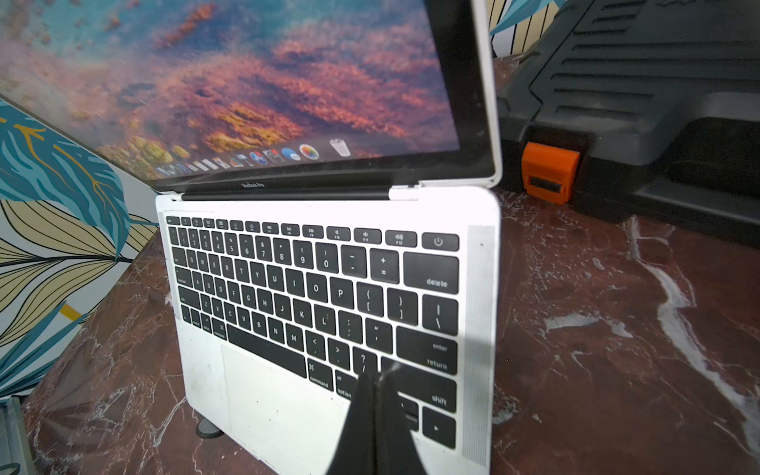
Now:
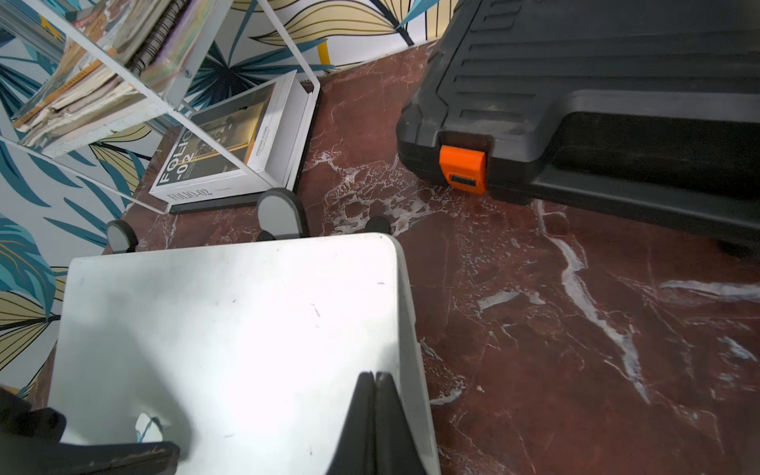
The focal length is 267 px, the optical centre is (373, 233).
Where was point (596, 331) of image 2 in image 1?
[704, 384]
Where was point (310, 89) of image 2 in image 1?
hidden
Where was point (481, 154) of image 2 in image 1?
[576, 154]
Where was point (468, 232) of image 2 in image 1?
[539, 243]
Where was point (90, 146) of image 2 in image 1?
hidden
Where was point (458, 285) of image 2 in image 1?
[521, 298]
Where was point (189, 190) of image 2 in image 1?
hidden
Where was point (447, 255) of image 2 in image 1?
[511, 263]
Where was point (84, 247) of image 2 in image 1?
hidden
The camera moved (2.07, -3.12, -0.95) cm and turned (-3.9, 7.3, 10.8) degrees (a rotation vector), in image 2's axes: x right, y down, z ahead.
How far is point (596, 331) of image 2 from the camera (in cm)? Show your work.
Match in image 1: (704, 384)
Lens distortion: small, but non-square pixels can throw off triangulation
Depth ≈ 19.3 cm
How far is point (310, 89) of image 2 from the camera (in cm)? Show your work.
Match in image 1: hidden, so can't triangulate
Depth ≈ 44.8 cm
